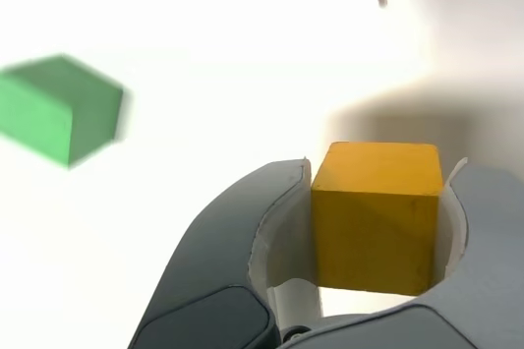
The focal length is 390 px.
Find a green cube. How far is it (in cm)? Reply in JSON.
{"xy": [60, 107], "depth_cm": 18.9}
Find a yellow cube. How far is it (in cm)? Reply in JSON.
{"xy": [377, 191], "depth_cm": 11.1}
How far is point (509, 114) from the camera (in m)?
0.18
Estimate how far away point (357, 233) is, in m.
0.12
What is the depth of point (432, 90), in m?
0.19
